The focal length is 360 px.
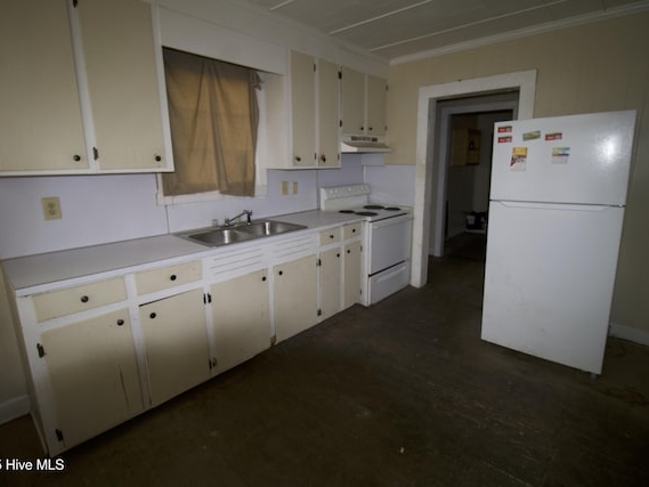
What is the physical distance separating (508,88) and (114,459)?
3832 mm

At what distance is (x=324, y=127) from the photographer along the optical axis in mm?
3252

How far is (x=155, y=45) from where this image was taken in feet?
6.84

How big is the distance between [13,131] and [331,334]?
2.38m

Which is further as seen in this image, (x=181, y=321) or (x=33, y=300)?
(x=181, y=321)

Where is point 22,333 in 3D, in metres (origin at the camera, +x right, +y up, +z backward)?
(-1.35, -0.40, -1.62)

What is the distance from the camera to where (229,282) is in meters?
2.35

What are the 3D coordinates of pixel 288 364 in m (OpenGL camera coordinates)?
(-0.26, -0.86, -2.60)

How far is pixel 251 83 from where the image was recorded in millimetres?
2882

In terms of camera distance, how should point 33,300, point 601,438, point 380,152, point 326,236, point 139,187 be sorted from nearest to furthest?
point 33,300
point 601,438
point 139,187
point 326,236
point 380,152

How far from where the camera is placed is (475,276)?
4481 mm

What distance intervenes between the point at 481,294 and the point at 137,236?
3317 mm

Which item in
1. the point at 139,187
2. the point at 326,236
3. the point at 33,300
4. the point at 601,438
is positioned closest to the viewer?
the point at 33,300

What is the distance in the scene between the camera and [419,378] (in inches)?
96.1

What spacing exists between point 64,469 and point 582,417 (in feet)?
8.94

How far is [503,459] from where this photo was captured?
178cm

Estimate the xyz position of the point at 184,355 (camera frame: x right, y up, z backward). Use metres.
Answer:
(-0.84, -0.67, -2.17)

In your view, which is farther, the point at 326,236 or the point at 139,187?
the point at 326,236

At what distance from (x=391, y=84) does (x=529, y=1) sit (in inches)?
61.8

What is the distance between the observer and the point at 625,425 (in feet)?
6.54

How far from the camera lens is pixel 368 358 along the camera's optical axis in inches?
105

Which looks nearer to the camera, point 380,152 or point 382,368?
point 382,368

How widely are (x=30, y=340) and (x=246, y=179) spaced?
1813mm
